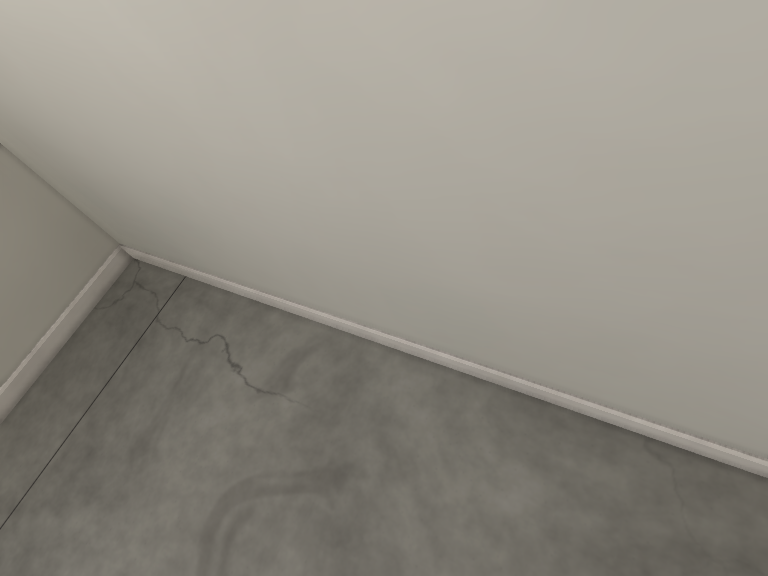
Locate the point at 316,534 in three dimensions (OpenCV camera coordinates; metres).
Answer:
(-0.207, 0.756, 1.470)

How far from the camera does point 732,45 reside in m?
0.469

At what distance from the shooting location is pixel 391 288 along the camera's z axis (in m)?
1.332

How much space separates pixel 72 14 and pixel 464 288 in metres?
0.972

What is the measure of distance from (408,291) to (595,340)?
478 millimetres

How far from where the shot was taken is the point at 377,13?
24.28 inches

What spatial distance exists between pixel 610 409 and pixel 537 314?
1.545 ft

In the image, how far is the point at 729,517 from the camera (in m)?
1.221

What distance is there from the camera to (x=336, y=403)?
168.4cm

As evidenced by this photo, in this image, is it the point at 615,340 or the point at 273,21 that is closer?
the point at 273,21

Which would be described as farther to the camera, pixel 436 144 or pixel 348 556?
pixel 348 556

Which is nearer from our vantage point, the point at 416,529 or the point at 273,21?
the point at 273,21

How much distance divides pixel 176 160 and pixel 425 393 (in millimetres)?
1036

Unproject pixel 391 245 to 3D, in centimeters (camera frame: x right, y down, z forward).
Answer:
(1.8, -10.0, 112.2)

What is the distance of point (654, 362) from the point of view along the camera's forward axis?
1.037 meters

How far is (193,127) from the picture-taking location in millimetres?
1072

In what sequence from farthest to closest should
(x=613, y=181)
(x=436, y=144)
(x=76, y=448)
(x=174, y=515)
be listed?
(x=76, y=448) > (x=174, y=515) > (x=436, y=144) > (x=613, y=181)

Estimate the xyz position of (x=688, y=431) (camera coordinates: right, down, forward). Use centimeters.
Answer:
(79.6, 37.5, 125.2)

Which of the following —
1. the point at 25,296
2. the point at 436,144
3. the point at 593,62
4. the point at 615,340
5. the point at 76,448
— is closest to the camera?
the point at 593,62

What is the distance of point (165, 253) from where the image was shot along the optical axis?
210.8 centimetres

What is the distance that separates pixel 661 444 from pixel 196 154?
1.469 meters

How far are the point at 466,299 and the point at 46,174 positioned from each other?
176.8 cm

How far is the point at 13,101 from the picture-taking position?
141.5 cm
